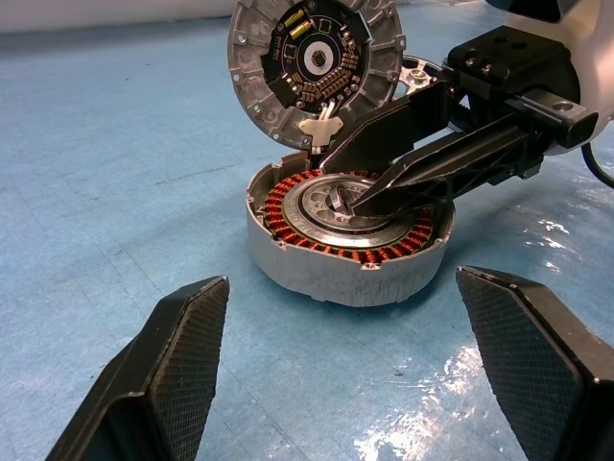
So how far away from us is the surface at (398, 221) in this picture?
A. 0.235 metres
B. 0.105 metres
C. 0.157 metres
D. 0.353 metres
C.
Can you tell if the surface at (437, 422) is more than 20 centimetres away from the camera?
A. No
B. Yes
A.
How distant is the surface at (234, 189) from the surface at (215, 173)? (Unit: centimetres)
2.2 centimetres.
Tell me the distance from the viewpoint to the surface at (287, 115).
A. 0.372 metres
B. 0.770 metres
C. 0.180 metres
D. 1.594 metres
C.
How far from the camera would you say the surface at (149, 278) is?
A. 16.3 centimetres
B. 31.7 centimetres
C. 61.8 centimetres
A.
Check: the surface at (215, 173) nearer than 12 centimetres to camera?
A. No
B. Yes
A.
